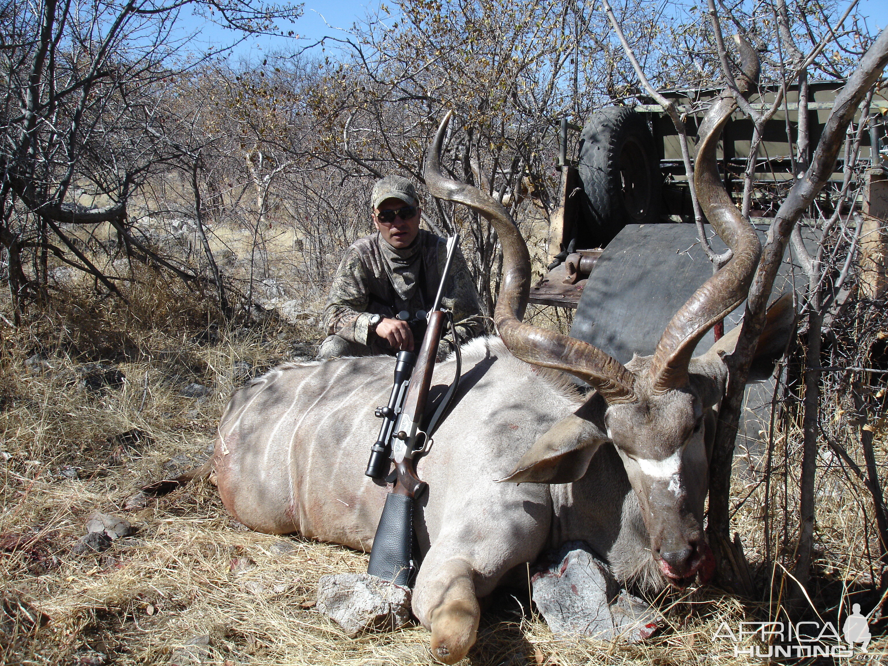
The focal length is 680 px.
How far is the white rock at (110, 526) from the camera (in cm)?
352.0
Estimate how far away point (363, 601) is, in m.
2.74
